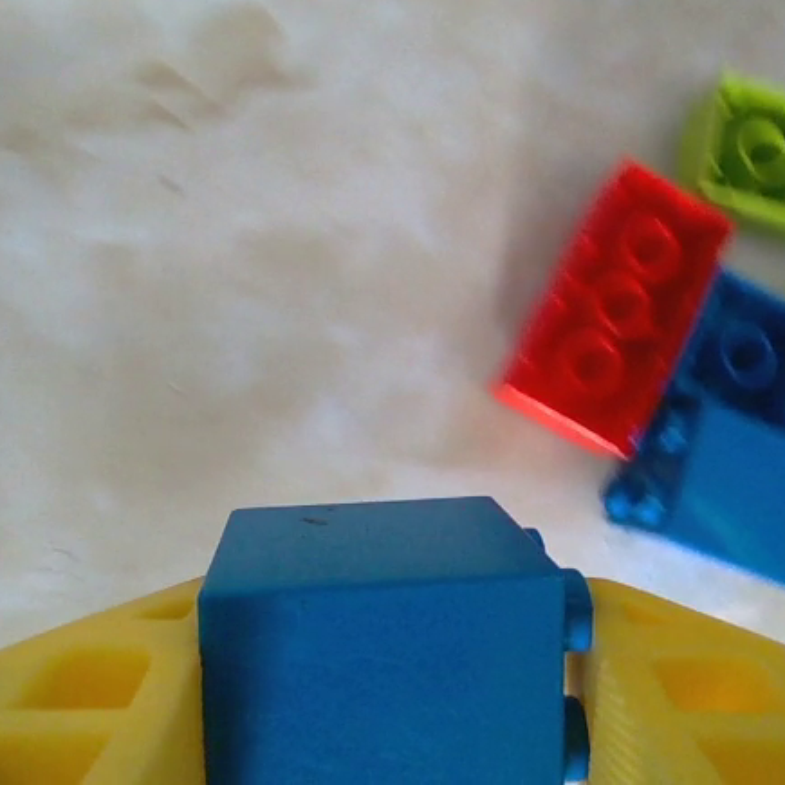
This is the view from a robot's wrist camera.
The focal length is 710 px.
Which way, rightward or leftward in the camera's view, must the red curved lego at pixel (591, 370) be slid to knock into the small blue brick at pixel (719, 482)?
rightward

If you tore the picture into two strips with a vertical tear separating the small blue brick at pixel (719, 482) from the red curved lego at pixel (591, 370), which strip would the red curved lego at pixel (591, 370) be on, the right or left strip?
left

